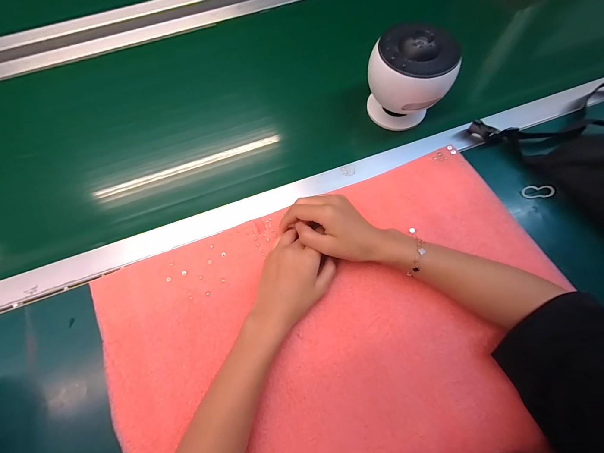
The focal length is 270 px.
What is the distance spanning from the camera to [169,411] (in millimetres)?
282

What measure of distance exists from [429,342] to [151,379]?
1.017ft

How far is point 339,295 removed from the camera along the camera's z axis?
32.4 centimetres

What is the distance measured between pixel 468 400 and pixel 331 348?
14.8 centimetres

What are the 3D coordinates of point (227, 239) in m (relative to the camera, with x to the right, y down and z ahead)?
(-0.098, 0.017, 0.352)

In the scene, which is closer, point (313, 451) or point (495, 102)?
point (313, 451)

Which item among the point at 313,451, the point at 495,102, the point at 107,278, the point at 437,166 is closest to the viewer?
the point at 313,451

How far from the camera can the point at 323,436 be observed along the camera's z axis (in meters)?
0.271

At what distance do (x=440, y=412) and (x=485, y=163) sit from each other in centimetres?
35.2

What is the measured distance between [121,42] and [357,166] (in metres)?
0.551

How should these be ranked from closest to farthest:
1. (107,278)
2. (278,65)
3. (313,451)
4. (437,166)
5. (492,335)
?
(313,451) < (492,335) < (107,278) < (437,166) < (278,65)

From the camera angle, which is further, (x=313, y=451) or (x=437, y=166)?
(x=437, y=166)

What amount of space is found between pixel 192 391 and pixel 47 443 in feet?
0.544

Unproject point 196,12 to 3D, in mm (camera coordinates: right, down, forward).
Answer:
(-214, -435, 544)

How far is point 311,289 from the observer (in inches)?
11.68

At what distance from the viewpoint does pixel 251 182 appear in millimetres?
423

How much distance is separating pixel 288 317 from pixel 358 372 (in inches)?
3.84

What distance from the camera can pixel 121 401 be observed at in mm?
288

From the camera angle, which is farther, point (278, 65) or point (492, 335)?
point (278, 65)

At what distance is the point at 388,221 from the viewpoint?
356mm

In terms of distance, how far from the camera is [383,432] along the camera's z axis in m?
0.269

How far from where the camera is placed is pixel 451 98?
112.1 cm

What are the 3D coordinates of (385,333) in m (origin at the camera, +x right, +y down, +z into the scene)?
(0.096, 0.122, 0.305)
